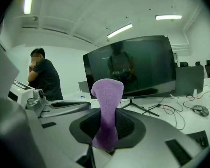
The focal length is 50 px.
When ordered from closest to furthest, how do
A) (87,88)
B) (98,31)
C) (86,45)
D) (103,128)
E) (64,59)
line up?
(103,128) → (87,88) → (64,59) → (98,31) → (86,45)

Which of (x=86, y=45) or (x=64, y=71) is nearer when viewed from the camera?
(x=64, y=71)

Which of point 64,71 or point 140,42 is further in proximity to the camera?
point 64,71

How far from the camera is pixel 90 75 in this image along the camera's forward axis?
0.396 meters

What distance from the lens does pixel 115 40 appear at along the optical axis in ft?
9.161

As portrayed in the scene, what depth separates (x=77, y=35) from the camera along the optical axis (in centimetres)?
212.0

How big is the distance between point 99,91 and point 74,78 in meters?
2.351

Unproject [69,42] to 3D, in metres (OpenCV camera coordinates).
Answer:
(-1.724, -1.978, 1.936)

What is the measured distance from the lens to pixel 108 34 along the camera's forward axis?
1.896 m

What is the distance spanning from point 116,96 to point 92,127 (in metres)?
0.071

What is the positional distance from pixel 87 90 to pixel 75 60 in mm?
1881

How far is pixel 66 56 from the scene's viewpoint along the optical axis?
6.139ft

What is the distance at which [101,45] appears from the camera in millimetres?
3453

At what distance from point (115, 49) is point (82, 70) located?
7.889ft

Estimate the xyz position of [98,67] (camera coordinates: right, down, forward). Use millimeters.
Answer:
(-43, -114, 356)

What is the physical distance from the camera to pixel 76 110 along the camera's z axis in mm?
91

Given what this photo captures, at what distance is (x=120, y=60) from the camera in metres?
0.291

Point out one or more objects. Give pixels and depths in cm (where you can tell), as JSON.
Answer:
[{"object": "person", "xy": [45, 79]}, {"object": "cloth", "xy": [107, 110], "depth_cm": 9.8}]
